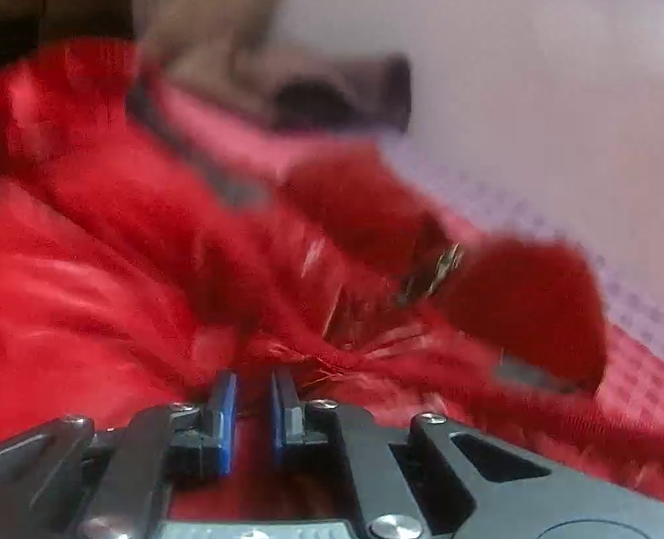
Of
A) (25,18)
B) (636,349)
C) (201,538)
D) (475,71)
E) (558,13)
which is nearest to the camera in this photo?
(201,538)

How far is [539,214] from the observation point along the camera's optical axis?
1.652 feet

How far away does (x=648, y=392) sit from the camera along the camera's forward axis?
1.057ft

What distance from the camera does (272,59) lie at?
60.3 cm

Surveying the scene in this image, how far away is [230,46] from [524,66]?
46.7cm

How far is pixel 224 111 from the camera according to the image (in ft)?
1.80

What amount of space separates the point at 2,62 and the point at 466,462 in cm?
118.0

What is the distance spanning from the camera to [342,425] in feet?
0.29

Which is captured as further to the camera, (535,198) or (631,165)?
(535,198)

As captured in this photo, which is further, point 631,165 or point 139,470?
point 631,165

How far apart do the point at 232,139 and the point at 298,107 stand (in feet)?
0.39

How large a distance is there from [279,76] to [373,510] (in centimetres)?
55.7

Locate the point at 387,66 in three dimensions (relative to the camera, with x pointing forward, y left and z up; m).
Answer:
(0.594, -0.077, 0.256)

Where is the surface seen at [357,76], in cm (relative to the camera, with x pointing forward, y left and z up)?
(61.5, -3.9, 25.0)

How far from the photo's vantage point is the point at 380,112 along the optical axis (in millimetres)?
612

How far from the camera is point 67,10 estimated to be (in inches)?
32.68

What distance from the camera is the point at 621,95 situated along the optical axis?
0.40 m

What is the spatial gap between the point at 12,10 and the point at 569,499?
3.777ft

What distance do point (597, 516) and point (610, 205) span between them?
0.46 m

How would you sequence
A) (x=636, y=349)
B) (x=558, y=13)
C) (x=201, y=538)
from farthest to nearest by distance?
(x=558, y=13), (x=636, y=349), (x=201, y=538)

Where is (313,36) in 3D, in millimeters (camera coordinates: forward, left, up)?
(741, 19, 375)

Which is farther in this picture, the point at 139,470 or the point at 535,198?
the point at 535,198

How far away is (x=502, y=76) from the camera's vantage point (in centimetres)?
50.6
